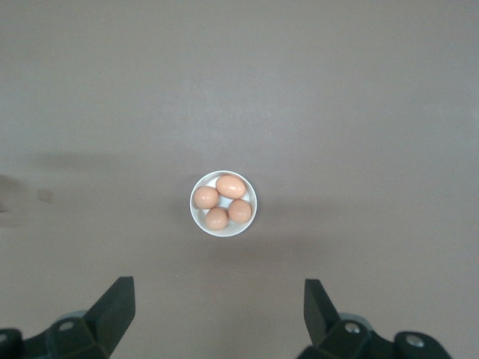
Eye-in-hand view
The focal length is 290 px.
The arm's lateral step to align the jaws with the bowl at (198, 215) is 0.064 m to the left.
Along where the gripper points, the separation between its tips and the bowl at (198, 215) is 0.363 m.
